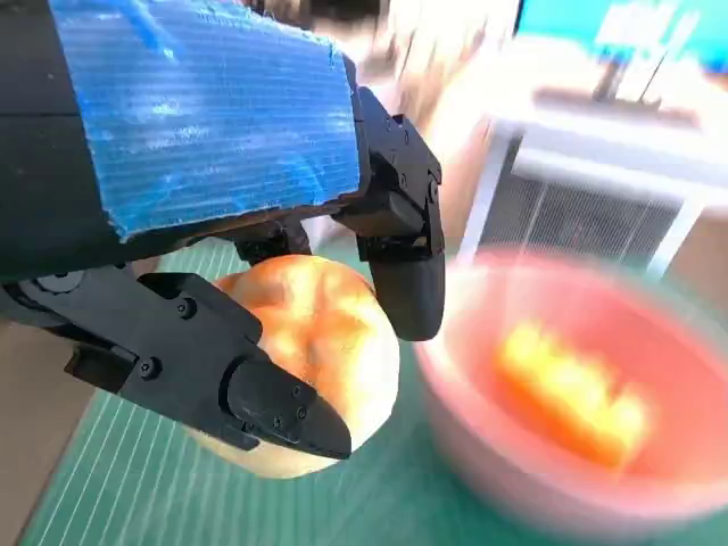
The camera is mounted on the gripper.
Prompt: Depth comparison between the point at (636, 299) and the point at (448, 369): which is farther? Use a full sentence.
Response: Between the point at (448, 369) and the point at (636, 299), the one that lies farther from the camera is the point at (636, 299).

